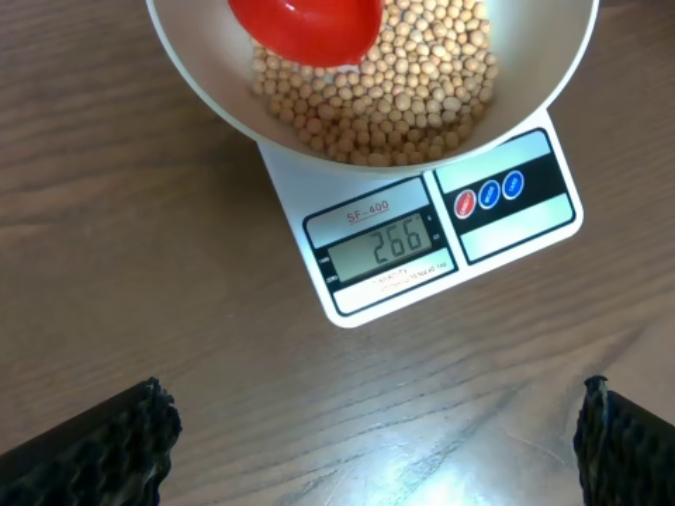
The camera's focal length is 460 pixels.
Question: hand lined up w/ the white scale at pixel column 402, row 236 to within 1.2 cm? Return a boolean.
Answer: false

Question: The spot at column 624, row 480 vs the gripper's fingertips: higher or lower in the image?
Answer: Lower.

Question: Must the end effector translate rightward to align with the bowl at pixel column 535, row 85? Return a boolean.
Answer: true

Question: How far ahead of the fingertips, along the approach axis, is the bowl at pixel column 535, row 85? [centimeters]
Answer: Approximately 15.8 cm.

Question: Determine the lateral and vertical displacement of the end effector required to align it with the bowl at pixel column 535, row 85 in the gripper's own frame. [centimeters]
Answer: Right 7.4 cm, then up 4.9 cm.

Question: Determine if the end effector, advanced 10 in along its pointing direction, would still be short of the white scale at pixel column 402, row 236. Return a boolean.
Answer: false

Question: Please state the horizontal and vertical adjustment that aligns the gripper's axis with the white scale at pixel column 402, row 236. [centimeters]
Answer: Right 1.3 cm, then down 2.6 cm.

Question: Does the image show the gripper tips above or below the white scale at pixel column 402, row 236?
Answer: Below.

